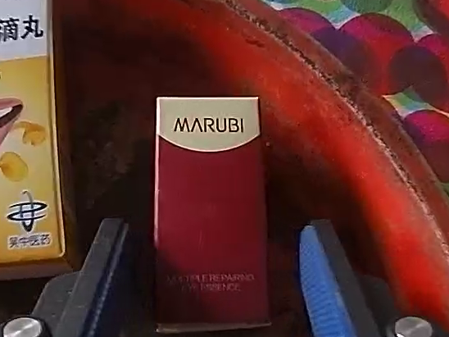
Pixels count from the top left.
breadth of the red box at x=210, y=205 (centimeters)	2.8
